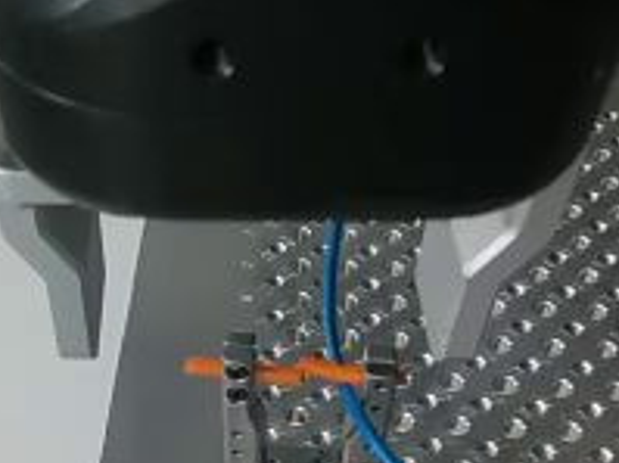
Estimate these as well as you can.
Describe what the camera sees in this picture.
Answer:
A dark gripper body with two grey fingers fills the top of the view, above a shiny metal surface covered in rows of raised bumps or holes. Below it, a blue cable runs down past an orange rod-like piece held by two small metal supports. A plain grey strip and a pale area lie to the left.
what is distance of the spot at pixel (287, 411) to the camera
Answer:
36.1 centimetres
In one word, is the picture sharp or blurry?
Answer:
Blurry
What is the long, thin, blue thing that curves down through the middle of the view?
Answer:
It looks like a blue cable or cord.
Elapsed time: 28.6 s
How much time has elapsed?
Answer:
The elapsed time is 28.6 seconds.
